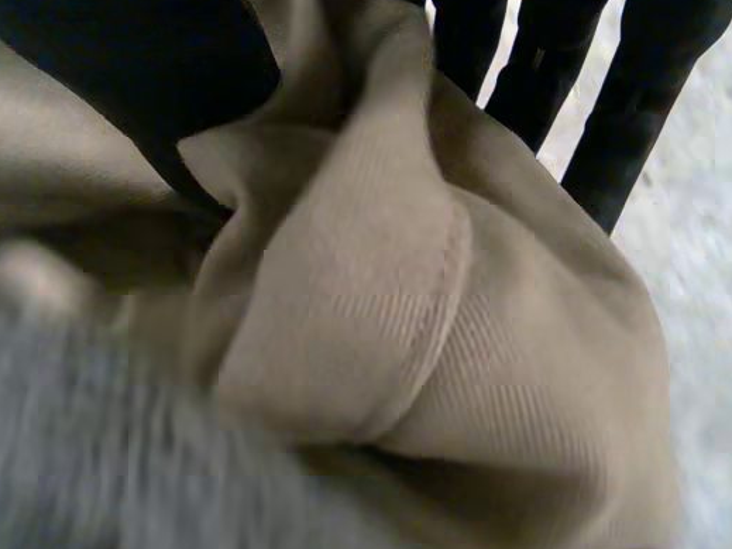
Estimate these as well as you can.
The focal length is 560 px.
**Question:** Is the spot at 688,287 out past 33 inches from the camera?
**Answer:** No

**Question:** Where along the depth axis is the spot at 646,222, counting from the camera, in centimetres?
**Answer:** 46.4 centimetres

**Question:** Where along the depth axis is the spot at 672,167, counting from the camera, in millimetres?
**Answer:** 469 millimetres

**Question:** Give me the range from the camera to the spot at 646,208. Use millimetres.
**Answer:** 467 millimetres

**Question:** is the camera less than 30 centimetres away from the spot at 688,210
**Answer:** No

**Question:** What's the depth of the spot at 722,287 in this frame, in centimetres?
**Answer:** 44.4 centimetres

